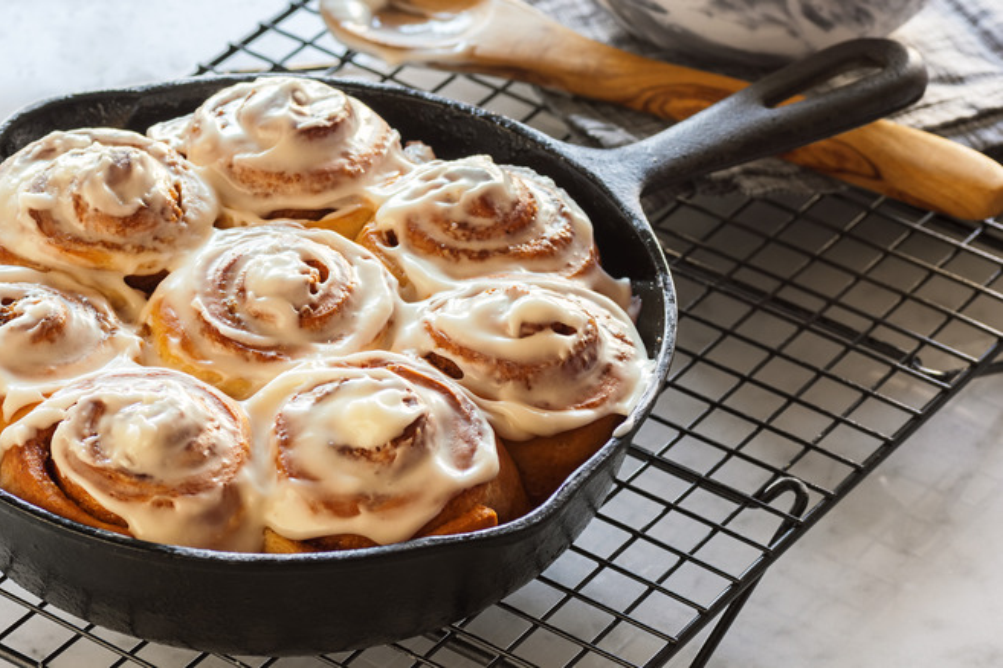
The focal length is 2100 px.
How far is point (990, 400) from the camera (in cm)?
87.2
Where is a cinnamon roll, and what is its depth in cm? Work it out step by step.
Position in the image: (377, 456)
Edge pixels: (255, 438), (515, 475)
Size in the image = √((515 - 255)² + (475 - 438)²) = 263 px
True size ≈ 8.0 cm
Depth = focal length × true size / size in the image = 2100 × 8.0 / 263 = 63.9 cm
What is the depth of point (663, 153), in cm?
78.7
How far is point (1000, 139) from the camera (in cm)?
92.1
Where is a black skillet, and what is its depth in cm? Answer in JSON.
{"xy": [371, 574], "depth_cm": 61.4}
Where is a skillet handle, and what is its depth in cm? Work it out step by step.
Position in the image: (776, 118)
Edge pixels: (608, 173), (922, 63)
Size in the image = √((922 - 608)² + (173 - 63)²) = 333 px
True size ≈ 12.8 cm
Depth = focal length × true size / size in the image = 2100 × 12.8 / 333 = 80.7 cm
